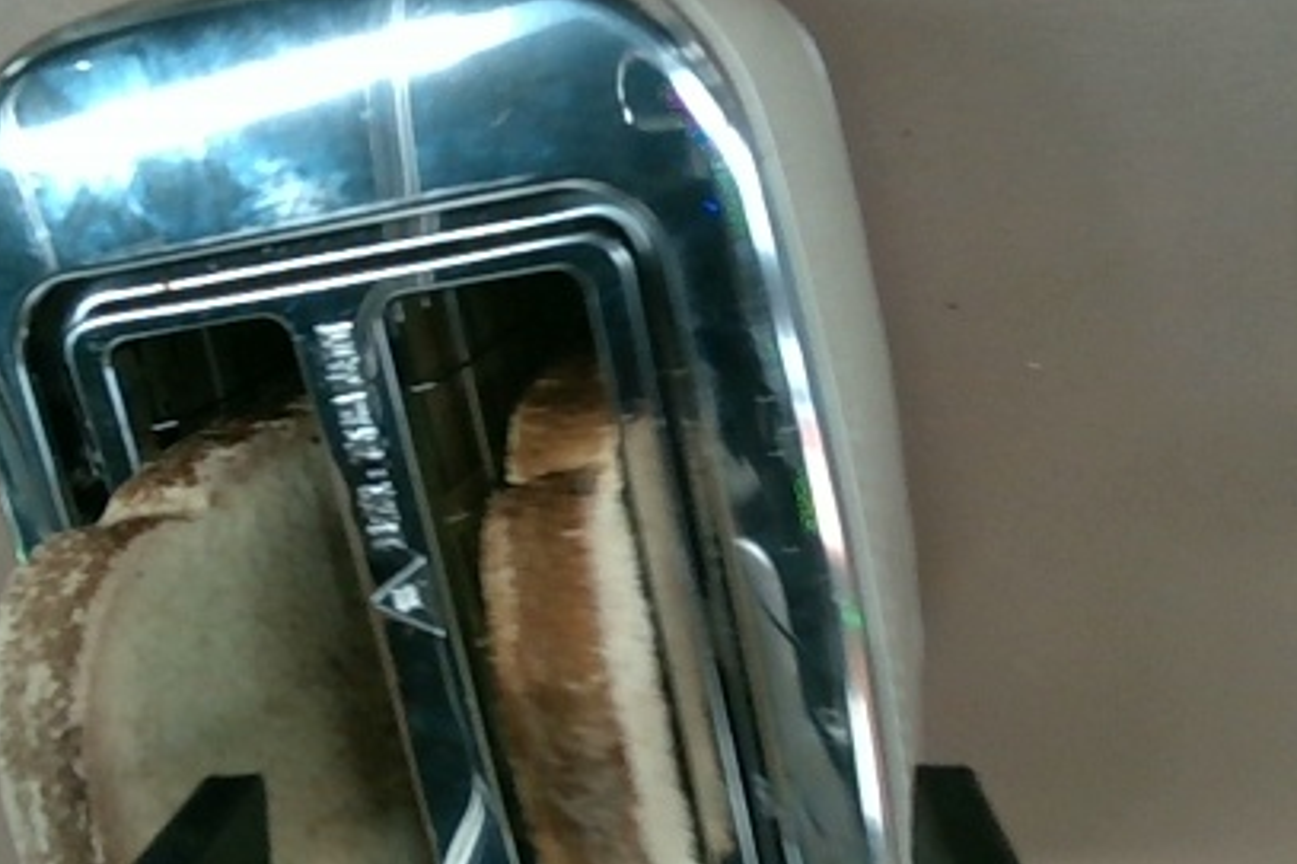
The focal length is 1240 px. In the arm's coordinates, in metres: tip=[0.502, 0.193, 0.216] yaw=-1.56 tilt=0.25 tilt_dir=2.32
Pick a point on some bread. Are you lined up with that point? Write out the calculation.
Bread: pixel (581, 702)
Going straight down, the gripper lands at: (632, 715)
Error right in the picture ≈ -0.007 m
Error up in the picture ≈ 0.003 m
Picture right, in the arm's axes = (cos(yaw), sin(yaw)) = (cos(-1.56), sin(-1.56)) = (0.011, -1.000)
Picture up, in the arm's axes = (-sin(yaw), cos(yaw)) = (1.000, 0.011)
Move = error right × picture right + error up × picture up = -0.007 × (0.011, -1.000) + 0.003 × (1.000, 0.011) = (0.003, 0.007) m
New position = tip + move = (0.502, 0.193) + (0.003, 0.007) = (0.505, 0.200) m
Length of the move = √(0.003² + 0.007²) = 0.008 m
Lined up (within 0.02 m)? 0.008 < 0.02, so yes
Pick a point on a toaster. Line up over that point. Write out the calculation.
Toaster: pixel (355, 176)
Going straight down, the gripper lands at: (632, 715)
Error right in the picture ≈ -0.048 m
Error up in the picture ≈ 0.079 m
Picture right, in the arm's axes = (cos(yaw), sin(yaw)) = (cos(-1.56), sin(-1.56)) = (0.011, -1.000)
Picture up, in the arm's axes = (-sin(yaw), cos(yaw)) = (1.000, 0.011)
Move = error right × picture right + error up × picture up = -0.048 × (0.011, -1.000) + 0.079 × (1.000, 0.011) = (0.078, 0.049) m
New position = tip + move = (0.502, 0.193) + (0.078, 0.049) = (0.580, 0.242) m
Length of the move = √(0.078² + 0.049²) = 0.092 m
Lined up already (within 0.02 m)? 0.092 ≥ 0.02, so no
